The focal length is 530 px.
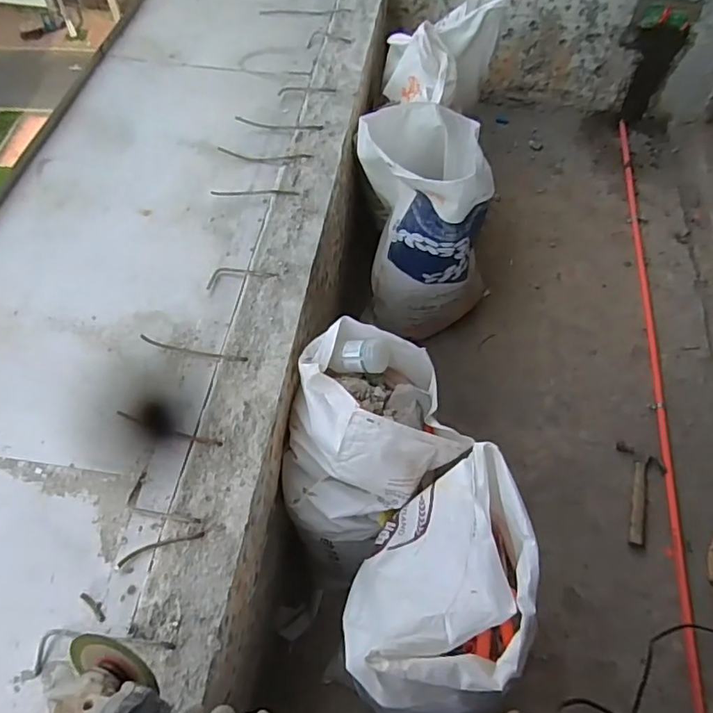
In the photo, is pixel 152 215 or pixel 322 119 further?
pixel 322 119

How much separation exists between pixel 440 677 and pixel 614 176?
6.128 feet

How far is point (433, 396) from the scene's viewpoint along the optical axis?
99.5 centimetres

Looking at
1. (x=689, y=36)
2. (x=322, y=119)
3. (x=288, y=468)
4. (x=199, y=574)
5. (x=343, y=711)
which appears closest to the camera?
(x=199, y=574)

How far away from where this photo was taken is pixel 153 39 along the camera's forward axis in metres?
1.499

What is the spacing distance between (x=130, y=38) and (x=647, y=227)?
172.8 cm

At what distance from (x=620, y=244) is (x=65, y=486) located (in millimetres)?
1752

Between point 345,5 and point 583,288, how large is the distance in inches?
44.41

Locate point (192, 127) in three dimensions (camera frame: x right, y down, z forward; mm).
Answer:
(-406, -567, 1318)

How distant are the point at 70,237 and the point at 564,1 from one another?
5.607 ft

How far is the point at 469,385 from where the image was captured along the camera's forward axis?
1.608 meters

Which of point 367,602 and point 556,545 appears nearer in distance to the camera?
point 367,602

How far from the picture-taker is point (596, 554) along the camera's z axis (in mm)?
1354

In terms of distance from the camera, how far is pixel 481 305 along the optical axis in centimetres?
169.9

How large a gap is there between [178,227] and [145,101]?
442mm

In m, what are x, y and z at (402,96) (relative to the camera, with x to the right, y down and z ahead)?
(0.128, -0.729, 1.486)

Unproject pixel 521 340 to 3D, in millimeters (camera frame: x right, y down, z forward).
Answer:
(503, -47, 1607)

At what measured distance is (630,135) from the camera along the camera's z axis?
1.992 m

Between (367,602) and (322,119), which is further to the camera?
(322,119)

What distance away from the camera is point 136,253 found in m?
1.121

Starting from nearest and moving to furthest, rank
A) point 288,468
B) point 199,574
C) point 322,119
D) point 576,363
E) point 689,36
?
point 199,574, point 288,468, point 322,119, point 576,363, point 689,36

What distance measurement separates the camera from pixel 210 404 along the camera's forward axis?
931 millimetres

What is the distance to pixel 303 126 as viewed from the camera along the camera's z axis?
1.309 metres
